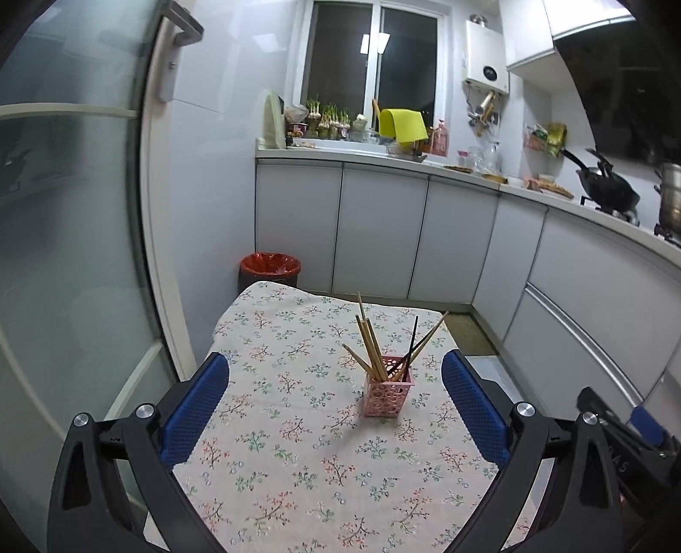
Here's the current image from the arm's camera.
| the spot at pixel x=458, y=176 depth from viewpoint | 109.6cm |
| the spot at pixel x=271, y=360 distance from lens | 54.6cm |
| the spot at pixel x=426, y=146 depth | 155.5cm |
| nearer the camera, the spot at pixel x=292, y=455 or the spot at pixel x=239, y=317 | the spot at pixel x=292, y=455 |
